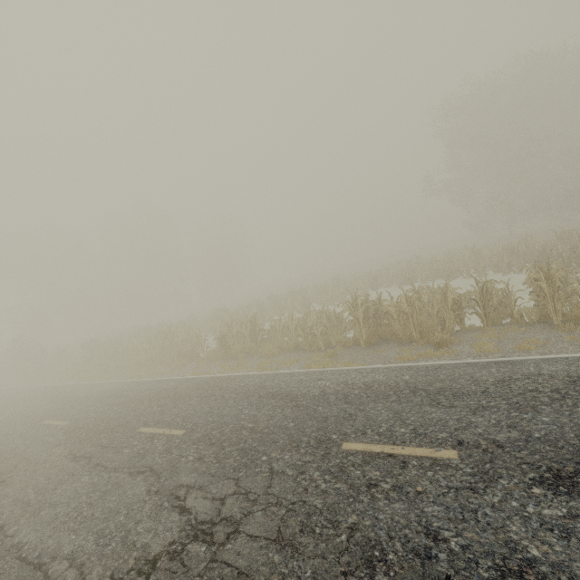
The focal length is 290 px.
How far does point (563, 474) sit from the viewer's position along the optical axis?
3.49 m

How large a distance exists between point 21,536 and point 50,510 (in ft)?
1.63

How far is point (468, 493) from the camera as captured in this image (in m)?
3.58

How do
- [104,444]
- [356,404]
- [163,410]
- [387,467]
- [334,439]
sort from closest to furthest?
[387,467] < [334,439] < [356,404] < [104,444] < [163,410]

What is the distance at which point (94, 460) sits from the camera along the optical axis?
22.4 feet

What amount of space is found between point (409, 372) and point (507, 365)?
2.06 meters

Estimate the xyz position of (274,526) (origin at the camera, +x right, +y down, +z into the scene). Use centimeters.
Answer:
(-21, 314, 386)

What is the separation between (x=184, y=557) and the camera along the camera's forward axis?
3768 millimetres

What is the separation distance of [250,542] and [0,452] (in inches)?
393

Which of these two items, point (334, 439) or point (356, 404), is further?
point (356, 404)

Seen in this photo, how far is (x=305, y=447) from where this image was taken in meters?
5.27

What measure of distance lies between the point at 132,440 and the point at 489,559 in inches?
296

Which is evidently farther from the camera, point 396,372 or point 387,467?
point 396,372

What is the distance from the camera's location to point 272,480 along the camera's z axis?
4672mm

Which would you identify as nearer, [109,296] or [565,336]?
[565,336]

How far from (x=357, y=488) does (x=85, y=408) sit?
37.1ft

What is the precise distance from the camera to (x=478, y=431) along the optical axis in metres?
4.56

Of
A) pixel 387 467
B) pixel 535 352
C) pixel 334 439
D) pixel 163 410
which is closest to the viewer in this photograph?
pixel 387 467
